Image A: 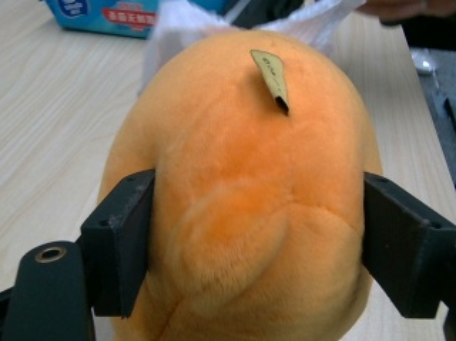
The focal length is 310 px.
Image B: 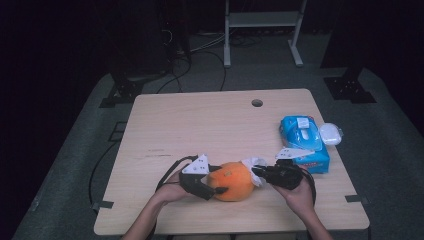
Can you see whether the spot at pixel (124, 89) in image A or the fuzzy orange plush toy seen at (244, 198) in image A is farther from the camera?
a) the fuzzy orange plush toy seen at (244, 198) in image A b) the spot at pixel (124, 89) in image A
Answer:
b
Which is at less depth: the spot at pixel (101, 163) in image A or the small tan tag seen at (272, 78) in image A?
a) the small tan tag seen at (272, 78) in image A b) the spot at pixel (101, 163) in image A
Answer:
a
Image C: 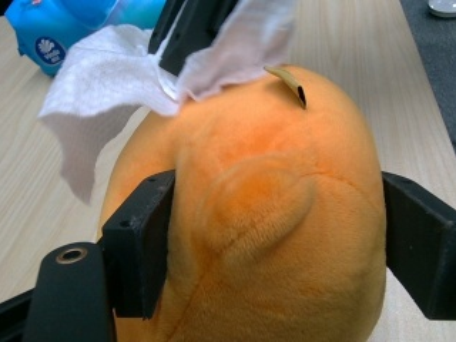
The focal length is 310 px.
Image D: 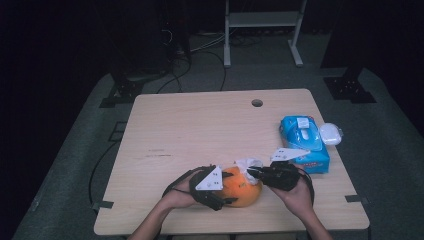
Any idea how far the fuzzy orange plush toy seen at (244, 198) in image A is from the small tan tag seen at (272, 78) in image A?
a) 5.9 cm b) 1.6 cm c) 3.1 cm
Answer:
c
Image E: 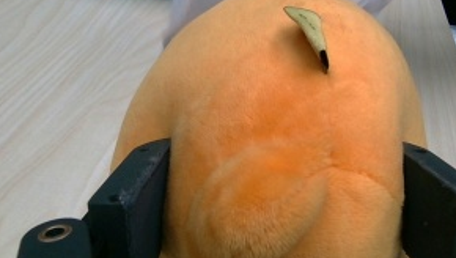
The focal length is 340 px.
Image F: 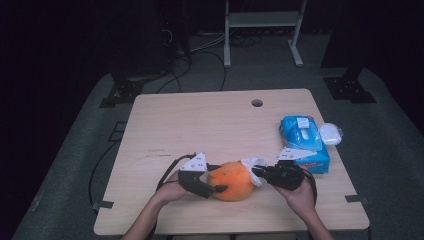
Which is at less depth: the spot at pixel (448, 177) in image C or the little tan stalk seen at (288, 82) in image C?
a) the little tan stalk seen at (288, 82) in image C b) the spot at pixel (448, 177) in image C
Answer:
a
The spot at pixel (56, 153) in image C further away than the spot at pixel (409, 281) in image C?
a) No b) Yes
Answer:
b
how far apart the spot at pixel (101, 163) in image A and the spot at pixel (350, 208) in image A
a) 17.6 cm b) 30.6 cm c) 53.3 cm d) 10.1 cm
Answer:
a
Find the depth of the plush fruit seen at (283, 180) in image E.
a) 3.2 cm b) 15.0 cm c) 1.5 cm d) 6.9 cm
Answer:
d
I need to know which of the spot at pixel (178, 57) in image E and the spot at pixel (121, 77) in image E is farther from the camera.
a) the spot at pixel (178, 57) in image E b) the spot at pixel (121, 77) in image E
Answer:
b
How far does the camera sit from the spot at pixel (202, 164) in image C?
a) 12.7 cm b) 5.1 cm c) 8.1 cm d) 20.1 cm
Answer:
c
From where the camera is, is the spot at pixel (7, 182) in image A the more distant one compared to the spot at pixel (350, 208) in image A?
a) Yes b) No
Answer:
a
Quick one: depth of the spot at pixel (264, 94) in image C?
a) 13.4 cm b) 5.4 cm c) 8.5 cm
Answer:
c
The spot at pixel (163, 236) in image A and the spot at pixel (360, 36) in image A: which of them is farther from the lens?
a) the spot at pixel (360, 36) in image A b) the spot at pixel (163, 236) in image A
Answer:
a
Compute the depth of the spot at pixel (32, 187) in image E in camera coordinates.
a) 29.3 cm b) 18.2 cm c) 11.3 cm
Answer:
b
